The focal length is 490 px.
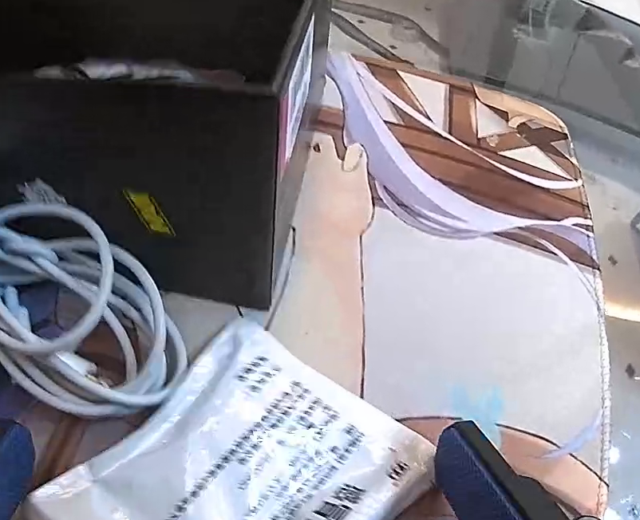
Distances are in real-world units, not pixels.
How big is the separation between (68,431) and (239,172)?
0.082 meters

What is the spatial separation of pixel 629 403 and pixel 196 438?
0.457 ft

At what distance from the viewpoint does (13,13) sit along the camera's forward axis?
183mm

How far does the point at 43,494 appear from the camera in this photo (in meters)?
0.087

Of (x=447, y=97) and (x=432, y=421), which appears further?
(x=447, y=97)

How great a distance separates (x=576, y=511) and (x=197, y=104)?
0.471ft

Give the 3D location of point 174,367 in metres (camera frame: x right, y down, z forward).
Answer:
(-0.039, 0.029, 0.126)

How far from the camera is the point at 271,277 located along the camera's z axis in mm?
133

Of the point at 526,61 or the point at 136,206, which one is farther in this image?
the point at 526,61

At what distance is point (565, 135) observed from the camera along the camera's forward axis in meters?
0.225

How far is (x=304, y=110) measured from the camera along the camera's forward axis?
0.139m

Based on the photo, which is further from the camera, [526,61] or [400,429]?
[526,61]

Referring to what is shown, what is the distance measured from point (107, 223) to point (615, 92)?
388 millimetres

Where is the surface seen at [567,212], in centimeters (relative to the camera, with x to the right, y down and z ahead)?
(10.6, -2.1, 18.8)

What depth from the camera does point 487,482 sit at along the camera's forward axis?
0.087 meters

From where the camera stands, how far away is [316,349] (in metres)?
0.138

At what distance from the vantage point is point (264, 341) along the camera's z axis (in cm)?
12.8
